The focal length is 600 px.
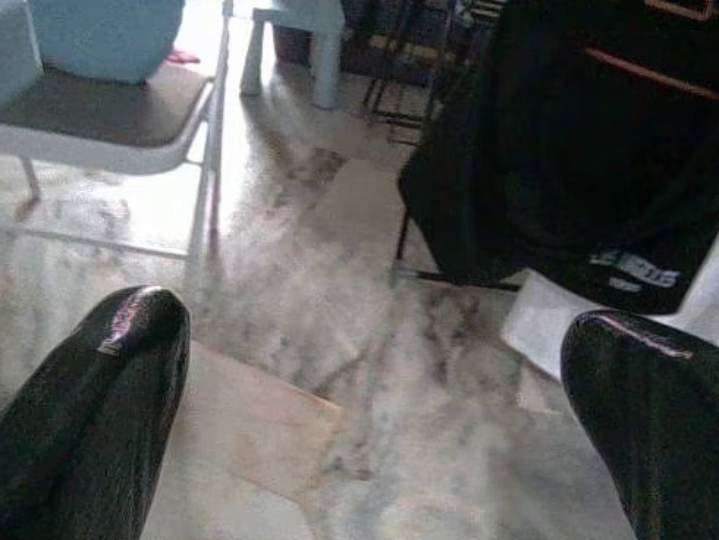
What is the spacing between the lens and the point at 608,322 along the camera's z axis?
0.306ft

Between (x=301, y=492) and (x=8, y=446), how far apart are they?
0.89m

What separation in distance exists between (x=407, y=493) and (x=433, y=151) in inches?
21.16

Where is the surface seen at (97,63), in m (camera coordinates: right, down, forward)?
(-0.404, -0.318, 0.914)

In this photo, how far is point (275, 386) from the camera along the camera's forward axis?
3.388ft

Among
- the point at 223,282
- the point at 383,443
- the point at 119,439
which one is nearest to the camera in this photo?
the point at 119,439

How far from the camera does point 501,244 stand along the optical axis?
0.88 m

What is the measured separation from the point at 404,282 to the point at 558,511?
0.58 meters

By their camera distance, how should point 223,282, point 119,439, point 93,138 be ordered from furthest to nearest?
point 223,282, point 93,138, point 119,439

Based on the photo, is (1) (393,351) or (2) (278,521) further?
(1) (393,351)

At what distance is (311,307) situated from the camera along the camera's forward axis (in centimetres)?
121.8

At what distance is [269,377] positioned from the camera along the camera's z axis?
1045mm

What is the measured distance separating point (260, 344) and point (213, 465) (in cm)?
26.9

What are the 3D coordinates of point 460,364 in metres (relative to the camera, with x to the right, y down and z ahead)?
(0.201, 0.191, 1.196)

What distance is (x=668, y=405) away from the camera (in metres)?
0.07

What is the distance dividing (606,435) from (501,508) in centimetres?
95.7

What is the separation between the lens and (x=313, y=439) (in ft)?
3.18

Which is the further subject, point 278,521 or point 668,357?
point 278,521

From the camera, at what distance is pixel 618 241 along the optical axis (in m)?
0.79

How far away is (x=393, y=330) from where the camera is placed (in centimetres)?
122.4

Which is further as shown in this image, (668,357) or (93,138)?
(93,138)

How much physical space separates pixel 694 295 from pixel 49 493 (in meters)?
0.99

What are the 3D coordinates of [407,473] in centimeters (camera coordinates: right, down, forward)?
(7.7, 33.1, 96.1)
